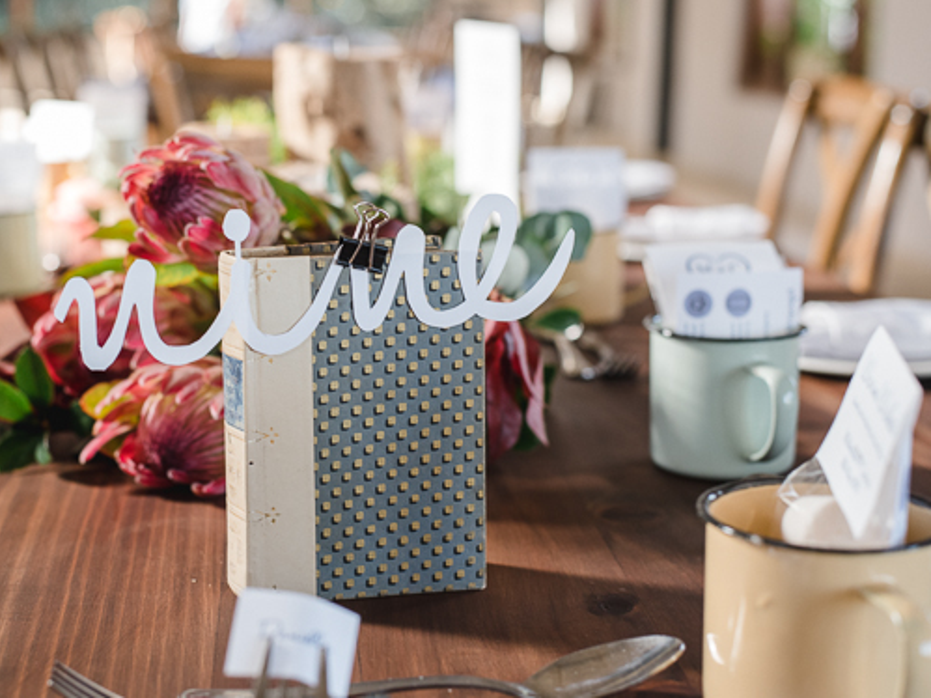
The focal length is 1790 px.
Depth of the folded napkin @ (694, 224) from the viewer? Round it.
~73 in

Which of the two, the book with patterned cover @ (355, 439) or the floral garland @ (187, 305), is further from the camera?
the floral garland

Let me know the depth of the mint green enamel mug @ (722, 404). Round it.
~41 in

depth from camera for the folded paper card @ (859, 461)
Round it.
~30 in

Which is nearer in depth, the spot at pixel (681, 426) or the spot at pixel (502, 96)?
the spot at pixel (681, 426)

